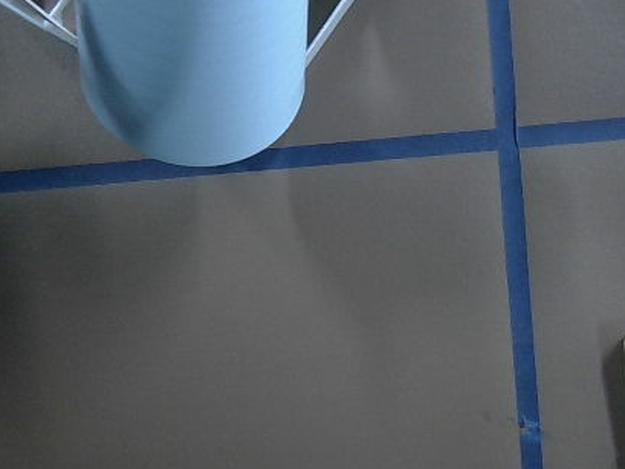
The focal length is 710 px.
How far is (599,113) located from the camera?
12.52 inches

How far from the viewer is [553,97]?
1.050 ft

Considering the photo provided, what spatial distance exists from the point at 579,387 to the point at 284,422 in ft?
0.449

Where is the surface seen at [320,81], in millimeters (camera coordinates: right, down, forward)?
(4, -70, 329)

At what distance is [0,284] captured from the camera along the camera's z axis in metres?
0.342

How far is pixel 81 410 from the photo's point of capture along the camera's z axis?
33.8cm

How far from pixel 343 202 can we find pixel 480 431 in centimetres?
12.4

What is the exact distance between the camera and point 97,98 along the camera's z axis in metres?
0.225

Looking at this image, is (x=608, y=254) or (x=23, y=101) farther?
(x=23, y=101)

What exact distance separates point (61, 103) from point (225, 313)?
0.408ft

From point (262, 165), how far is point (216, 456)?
0.137 m

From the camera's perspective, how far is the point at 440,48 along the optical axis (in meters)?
0.324

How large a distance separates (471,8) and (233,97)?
0.161 meters

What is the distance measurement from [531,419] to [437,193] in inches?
4.44

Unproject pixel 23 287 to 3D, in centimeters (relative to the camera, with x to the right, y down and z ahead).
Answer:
(-13.5, 2.5, 34.1)

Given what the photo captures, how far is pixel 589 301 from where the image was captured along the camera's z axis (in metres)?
0.318

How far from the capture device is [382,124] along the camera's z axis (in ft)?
1.072

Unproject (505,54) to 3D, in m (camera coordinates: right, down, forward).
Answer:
(0.088, -0.082, 0.322)

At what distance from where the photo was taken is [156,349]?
0.336 meters
